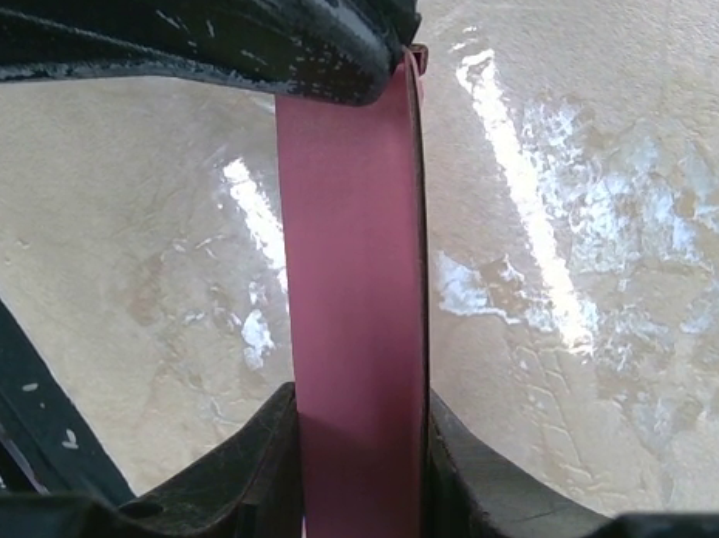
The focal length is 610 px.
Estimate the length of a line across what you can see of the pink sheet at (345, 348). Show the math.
Physical size: about 2.5 cm
Endpoints: (294, 351), (425, 345)
Apparent size = sqrt((425 - 294)^2 + (351 - 345)^2) = 131 px
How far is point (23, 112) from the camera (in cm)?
18.3
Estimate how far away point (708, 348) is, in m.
0.201
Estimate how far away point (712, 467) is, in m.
0.216
